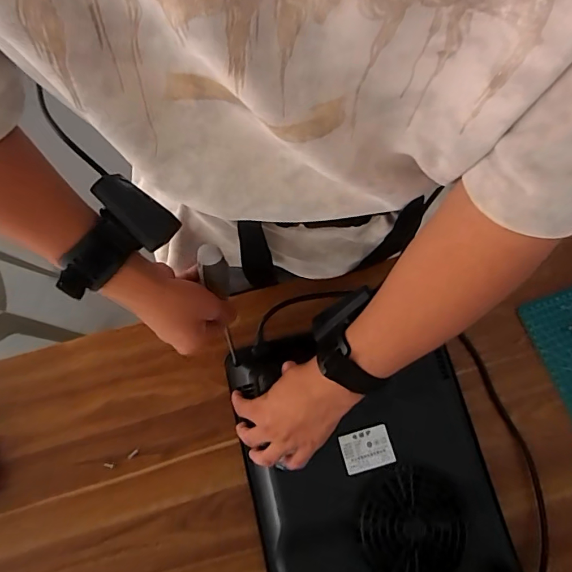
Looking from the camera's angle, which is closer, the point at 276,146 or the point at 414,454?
the point at 276,146

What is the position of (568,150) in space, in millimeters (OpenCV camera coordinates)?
(136, -66, 216)

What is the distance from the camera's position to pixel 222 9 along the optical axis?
0.600 feet

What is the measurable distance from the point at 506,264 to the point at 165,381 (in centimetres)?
42.6

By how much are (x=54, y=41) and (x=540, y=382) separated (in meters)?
0.626

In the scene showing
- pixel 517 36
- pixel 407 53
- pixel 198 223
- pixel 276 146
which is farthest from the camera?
pixel 198 223

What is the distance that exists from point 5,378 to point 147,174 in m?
0.411

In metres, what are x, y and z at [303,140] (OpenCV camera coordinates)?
(0.009, -0.086, 0.252)

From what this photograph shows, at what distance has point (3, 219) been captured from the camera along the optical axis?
30.0 cm

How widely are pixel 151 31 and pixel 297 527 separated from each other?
0.473m

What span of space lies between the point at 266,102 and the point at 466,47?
10.7 centimetres

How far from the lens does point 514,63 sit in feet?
0.690

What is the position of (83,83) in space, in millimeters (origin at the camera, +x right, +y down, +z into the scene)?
(-106, -106, 217)

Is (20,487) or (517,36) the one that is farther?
(20,487)

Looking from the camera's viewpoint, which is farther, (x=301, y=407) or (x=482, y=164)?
(x=301, y=407)

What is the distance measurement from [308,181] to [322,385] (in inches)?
6.67

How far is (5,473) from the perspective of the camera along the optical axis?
0.512 meters

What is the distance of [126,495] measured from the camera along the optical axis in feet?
1.687

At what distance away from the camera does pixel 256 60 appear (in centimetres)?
20.7

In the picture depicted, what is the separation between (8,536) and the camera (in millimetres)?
496

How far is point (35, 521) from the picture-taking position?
50.1 centimetres

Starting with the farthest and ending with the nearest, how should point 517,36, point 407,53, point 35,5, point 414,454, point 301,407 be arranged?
1. point 414,454
2. point 301,407
3. point 407,53
4. point 517,36
5. point 35,5

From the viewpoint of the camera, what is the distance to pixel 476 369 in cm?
57.7
